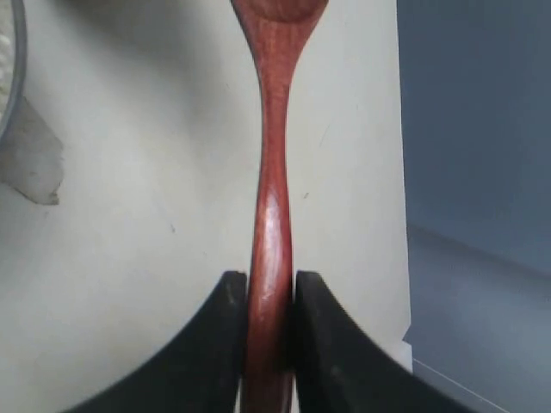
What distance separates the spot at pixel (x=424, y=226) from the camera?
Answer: 38in
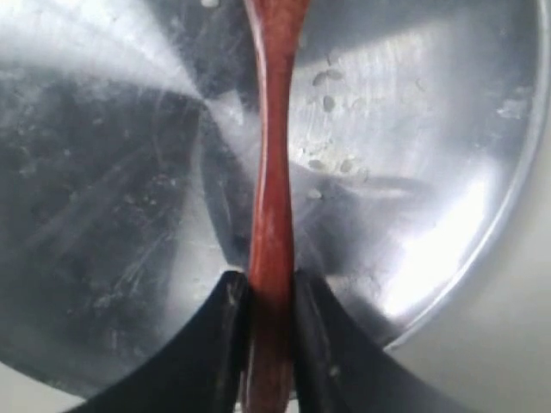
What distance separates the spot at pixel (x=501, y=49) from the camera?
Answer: 5in
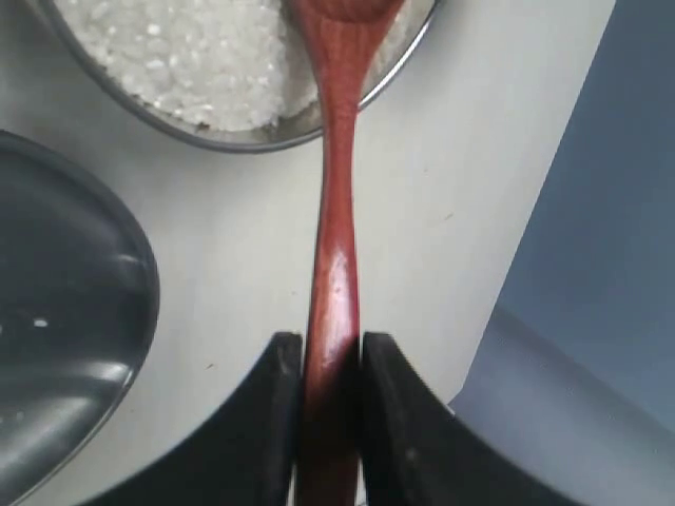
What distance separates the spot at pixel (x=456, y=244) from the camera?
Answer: 19in
